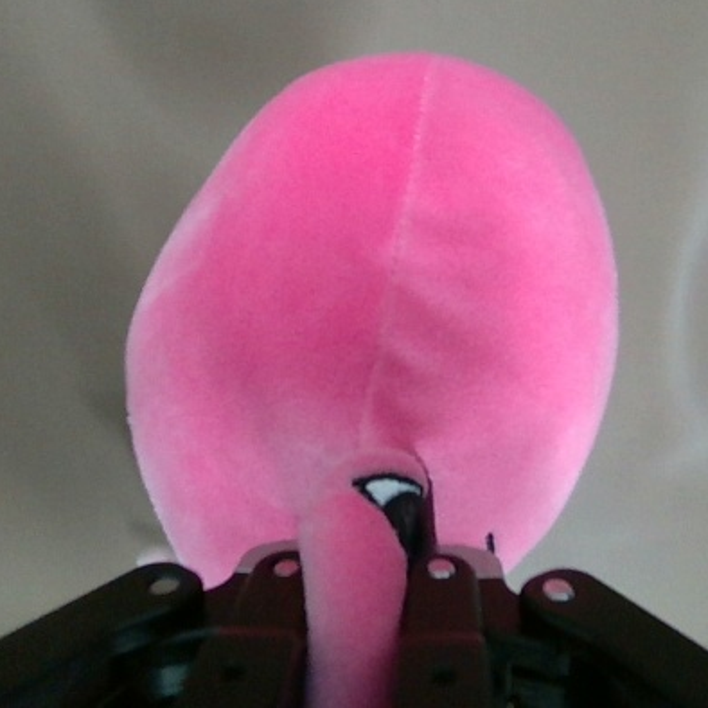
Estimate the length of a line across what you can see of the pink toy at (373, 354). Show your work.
True span ≈ 12.3 cm
Edge pixels: (199, 192), (552, 522)
Apparent span = sqrt((552 - 199)^2 + (522 - 192)^2) = 483 px
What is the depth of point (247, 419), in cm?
15.5
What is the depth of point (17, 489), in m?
0.558
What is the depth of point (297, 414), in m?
0.152
